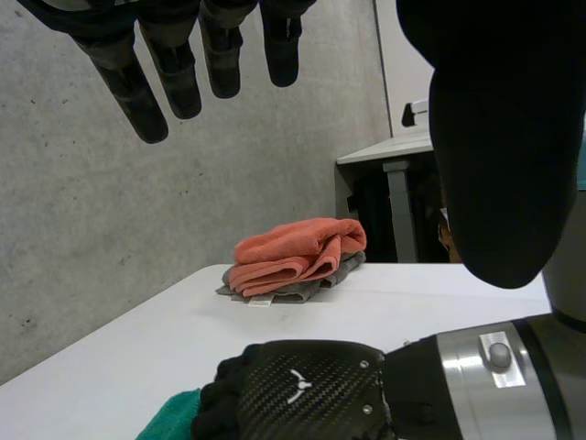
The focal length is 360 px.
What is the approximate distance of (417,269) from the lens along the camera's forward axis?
69.0cm

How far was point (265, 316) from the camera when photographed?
61.8 cm

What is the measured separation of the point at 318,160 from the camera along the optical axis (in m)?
1.617

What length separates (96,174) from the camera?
738mm

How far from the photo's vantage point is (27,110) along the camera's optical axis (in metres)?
0.631

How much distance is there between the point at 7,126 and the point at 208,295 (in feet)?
1.540

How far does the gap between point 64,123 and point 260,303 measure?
51.1cm

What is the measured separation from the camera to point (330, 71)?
5.747 ft

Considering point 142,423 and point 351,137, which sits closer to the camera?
point 142,423

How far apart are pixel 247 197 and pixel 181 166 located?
27.9cm

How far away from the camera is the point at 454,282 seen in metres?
0.611

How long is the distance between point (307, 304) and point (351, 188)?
139.6cm

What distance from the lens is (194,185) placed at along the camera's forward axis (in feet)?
3.186

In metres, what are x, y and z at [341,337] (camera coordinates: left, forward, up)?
(-0.068, 0.517, -0.165)

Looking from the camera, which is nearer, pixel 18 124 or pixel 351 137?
pixel 18 124

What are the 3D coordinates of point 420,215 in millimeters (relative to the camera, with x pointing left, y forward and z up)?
(-590, 1671, 34)

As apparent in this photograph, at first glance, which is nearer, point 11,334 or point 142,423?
point 142,423

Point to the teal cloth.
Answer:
(169, 418)
